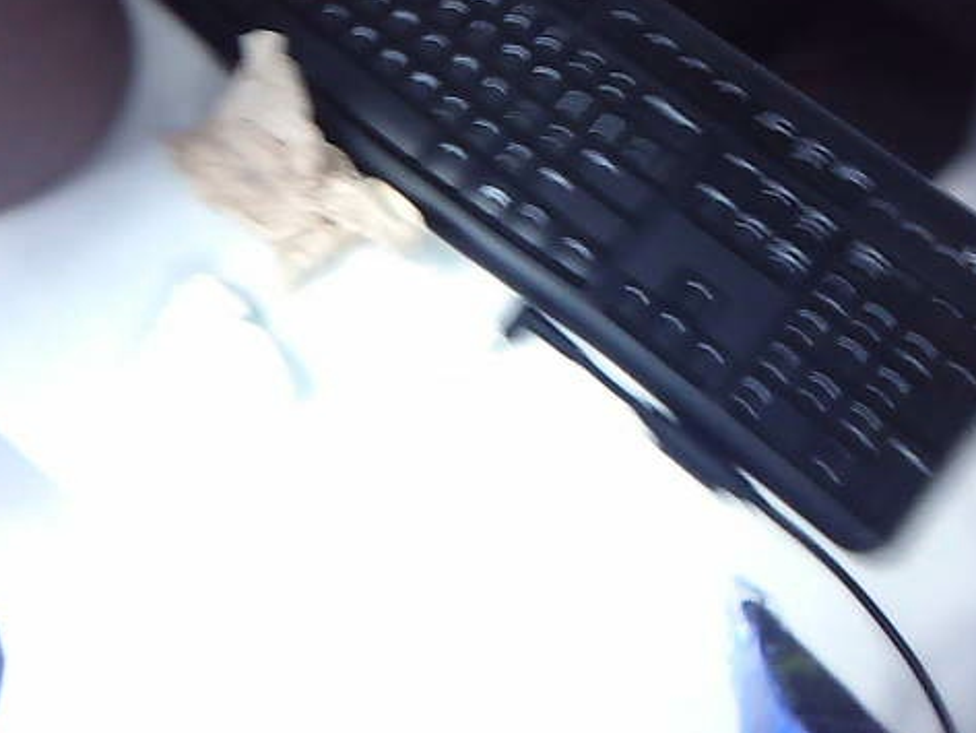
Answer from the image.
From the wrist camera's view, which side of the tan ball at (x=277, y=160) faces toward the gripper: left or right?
Right

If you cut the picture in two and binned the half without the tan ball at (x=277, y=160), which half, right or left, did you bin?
Right

